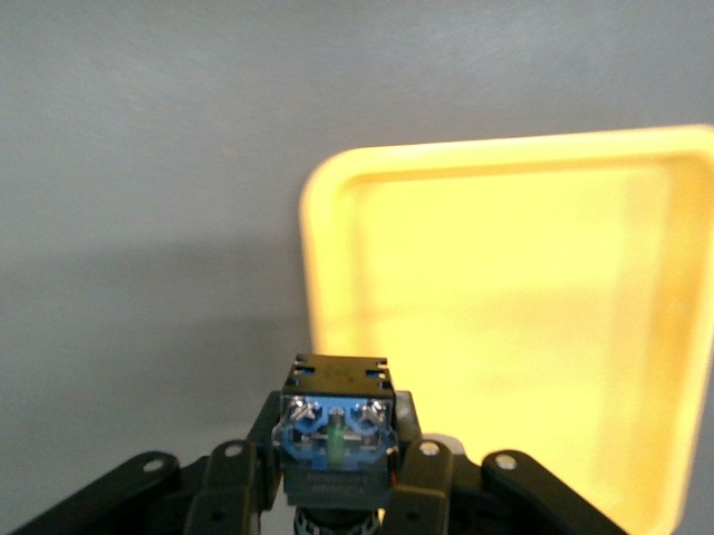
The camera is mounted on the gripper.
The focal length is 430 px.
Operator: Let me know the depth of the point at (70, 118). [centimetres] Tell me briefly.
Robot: Along the camera's viewing axis, the point at (70, 118) is 26.1 centimetres out.
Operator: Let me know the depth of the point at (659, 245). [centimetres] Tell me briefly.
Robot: From where the picture was taken, the point at (659, 245) is about 29.3 centimetres away.
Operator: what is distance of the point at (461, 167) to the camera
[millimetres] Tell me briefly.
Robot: The depth of the point at (461, 167) is 253 millimetres.
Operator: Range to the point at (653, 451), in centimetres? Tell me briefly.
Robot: The point at (653, 451) appears at a camera distance of 33.0 centimetres.
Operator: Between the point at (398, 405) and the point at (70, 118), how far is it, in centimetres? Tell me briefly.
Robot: Between the point at (70, 118) and the point at (398, 405), the distance is 26.2 centimetres.
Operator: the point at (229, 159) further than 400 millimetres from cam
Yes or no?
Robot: no
